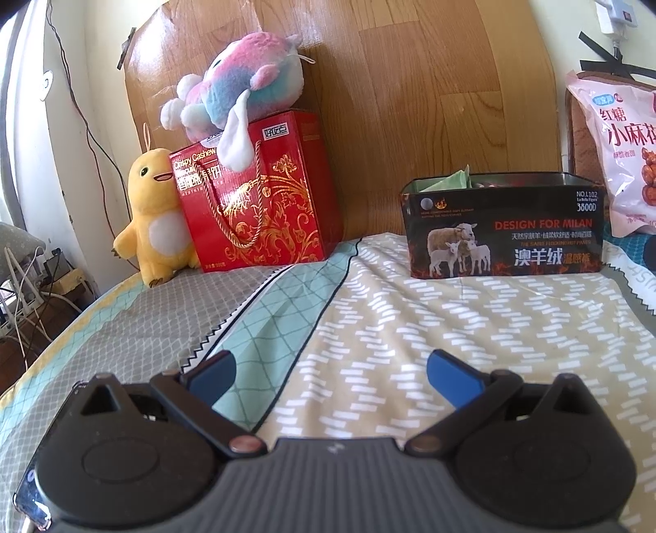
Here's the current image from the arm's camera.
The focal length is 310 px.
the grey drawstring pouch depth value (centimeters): not in view
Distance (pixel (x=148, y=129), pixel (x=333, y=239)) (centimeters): 43.8
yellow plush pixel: (x=154, y=217)
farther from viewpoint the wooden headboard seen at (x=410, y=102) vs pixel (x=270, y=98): wooden headboard seen at (x=410, y=102)
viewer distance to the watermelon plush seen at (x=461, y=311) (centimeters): not in the image
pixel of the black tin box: (x=502, y=230)
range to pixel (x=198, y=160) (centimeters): 34.6
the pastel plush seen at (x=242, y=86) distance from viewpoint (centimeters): 26.3
